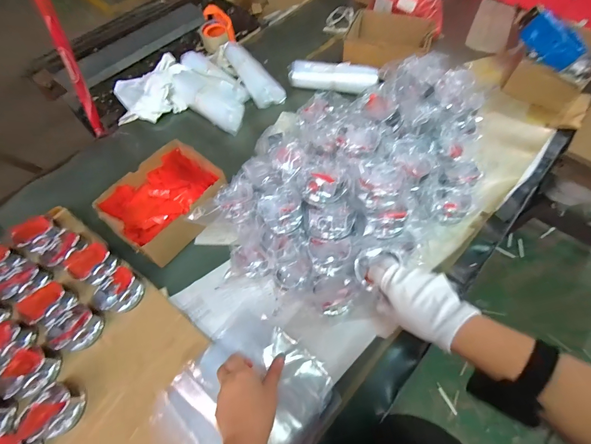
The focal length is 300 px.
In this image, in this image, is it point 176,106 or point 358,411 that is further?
point 176,106

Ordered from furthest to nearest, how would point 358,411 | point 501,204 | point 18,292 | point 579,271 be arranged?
1. point 579,271
2. point 501,204
3. point 18,292
4. point 358,411

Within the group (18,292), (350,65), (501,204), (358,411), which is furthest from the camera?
(350,65)

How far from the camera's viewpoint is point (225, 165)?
0.68m

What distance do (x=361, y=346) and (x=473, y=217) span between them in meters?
0.33

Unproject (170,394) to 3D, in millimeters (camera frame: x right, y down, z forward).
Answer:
(-188, 258, 443)

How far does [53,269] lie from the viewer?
0.54 metres

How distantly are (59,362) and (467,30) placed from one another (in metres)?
1.25

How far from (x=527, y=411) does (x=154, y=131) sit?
855 millimetres

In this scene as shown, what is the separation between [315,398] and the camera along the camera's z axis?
0.45m

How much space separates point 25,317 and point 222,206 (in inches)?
14.53

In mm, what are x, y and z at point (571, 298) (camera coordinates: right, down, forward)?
(1127, 313, 1207)

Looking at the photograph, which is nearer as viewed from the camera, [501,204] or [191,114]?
[501,204]

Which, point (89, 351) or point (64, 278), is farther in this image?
point (64, 278)

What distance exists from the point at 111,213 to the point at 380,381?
55.5 cm

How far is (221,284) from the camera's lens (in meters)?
0.54

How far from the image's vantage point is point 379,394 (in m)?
0.47

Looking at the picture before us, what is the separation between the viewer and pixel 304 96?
30.23 inches

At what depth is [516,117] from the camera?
2.333 ft

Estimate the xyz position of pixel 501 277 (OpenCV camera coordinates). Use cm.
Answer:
(90.3, 24.2, 129.4)

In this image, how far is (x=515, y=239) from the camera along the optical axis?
52.03 inches

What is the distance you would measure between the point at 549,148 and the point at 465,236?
308mm

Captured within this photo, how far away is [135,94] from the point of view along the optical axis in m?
0.78
